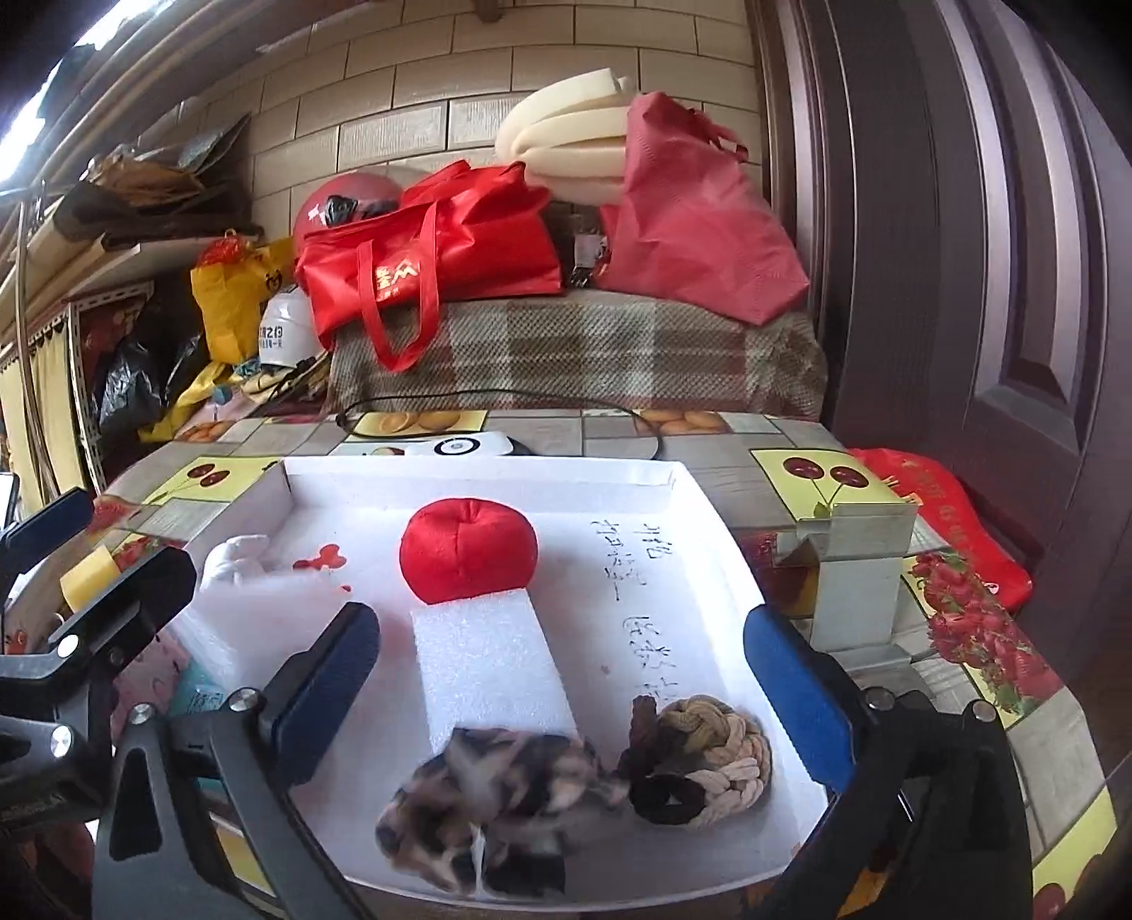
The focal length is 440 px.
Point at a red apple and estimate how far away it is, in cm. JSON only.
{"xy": [468, 548], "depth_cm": 18.7}
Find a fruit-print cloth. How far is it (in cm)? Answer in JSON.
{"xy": [803, 446], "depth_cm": 38.7}
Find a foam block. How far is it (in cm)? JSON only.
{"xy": [487, 665], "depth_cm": 15.6}
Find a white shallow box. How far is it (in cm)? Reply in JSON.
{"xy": [696, 496], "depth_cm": 24.8}
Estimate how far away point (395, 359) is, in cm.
56.1
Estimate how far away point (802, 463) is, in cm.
35.5
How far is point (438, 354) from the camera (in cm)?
57.4
